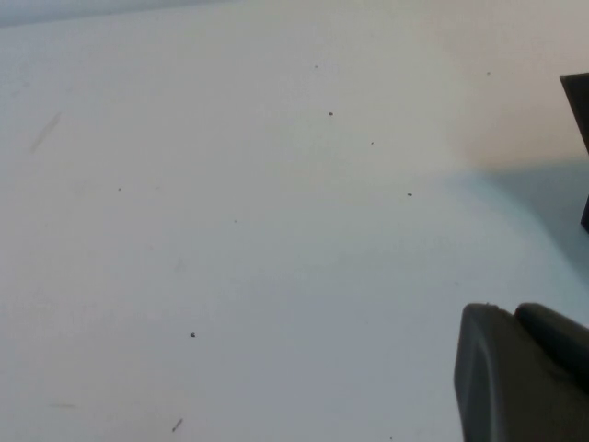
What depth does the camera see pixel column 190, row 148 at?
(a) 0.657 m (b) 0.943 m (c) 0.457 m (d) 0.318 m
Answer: (c)
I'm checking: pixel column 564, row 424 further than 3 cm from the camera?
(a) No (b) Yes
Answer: (b)
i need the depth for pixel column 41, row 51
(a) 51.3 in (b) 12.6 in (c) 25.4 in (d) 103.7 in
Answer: (c)
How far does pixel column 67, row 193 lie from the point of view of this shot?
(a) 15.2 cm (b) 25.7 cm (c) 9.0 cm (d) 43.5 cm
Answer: (d)
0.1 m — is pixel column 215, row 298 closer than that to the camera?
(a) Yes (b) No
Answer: (b)
